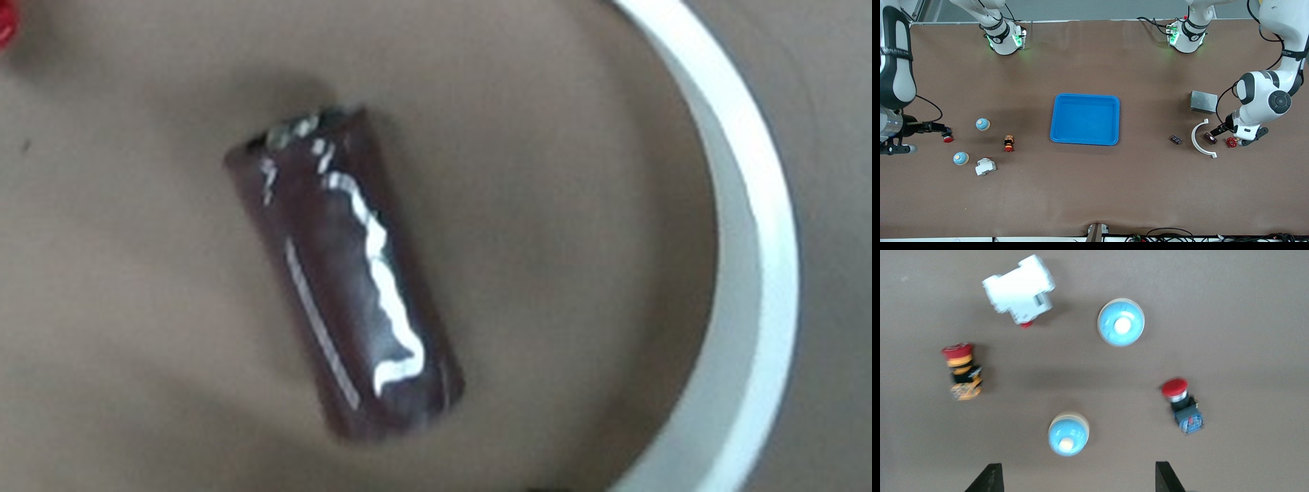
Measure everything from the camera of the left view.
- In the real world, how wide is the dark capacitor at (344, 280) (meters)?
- 0.027 meters.
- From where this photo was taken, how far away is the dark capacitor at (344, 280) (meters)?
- 0.213 meters.
